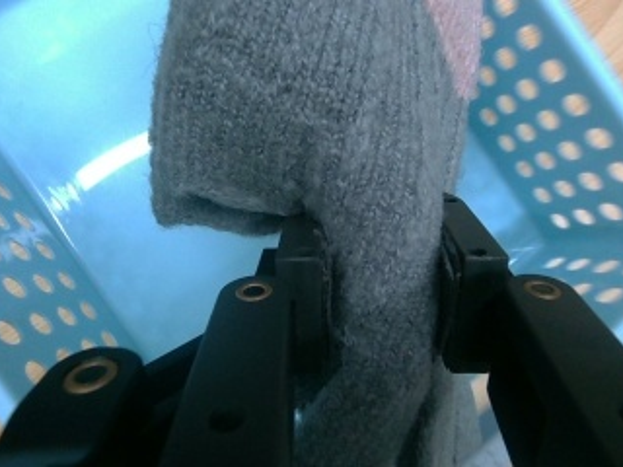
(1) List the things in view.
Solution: A grey knitted item with a pink patch, a blue plastic basket with holes, black gripper jaws and a bit of a light brown surface are in view.
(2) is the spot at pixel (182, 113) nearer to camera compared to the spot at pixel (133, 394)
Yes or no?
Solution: No
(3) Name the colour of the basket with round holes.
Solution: light blue
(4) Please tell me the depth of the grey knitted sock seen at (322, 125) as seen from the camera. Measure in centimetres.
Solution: 8.3 cm
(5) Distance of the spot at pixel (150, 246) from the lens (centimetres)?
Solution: 20.3 cm
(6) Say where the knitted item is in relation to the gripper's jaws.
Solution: between the jaws
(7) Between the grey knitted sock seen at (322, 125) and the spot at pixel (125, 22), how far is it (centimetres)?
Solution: 17.2 cm
